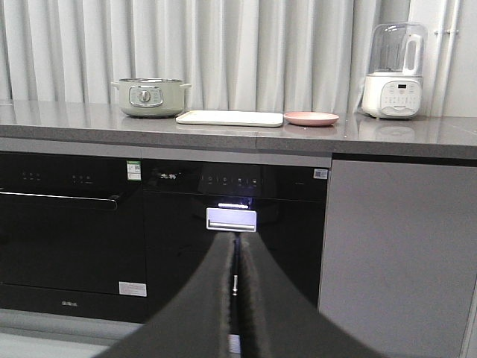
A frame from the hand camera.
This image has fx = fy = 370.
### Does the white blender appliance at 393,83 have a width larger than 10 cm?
Yep

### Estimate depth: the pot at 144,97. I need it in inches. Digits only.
52.4

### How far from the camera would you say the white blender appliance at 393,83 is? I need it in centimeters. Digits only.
141.2

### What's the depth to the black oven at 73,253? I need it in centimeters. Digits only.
131.3

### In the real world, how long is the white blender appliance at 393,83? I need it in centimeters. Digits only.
36.0

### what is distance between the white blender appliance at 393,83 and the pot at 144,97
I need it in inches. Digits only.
36.6

